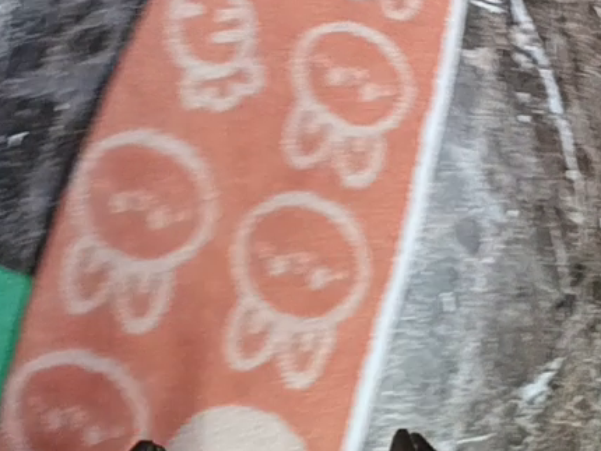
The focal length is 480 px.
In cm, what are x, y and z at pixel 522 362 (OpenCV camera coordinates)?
(9.9, 6.1, 19.4)

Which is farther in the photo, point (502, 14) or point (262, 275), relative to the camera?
point (502, 14)

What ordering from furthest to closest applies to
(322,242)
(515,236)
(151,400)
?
(515,236)
(322,242)
(151,400)

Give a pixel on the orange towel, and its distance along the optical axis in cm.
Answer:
(253, 178), 17.3 cm

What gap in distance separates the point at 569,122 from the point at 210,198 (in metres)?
0.181

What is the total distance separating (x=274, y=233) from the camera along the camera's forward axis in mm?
173

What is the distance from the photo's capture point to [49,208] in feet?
0.521

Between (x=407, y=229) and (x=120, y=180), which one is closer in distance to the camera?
(x=120, y=180)

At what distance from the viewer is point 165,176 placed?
16.4 cm

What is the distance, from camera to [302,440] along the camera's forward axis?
166 millimetres

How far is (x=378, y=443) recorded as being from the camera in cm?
17.6

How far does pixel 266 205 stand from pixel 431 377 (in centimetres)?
9.6

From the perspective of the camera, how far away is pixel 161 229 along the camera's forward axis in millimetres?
162

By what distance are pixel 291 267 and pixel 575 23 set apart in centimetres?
21.4

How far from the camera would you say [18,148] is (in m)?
0.158

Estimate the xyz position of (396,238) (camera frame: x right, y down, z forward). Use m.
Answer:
(0.037, 0.005, 0.184)

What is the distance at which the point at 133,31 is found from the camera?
0.173 metres

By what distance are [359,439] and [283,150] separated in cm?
11.5
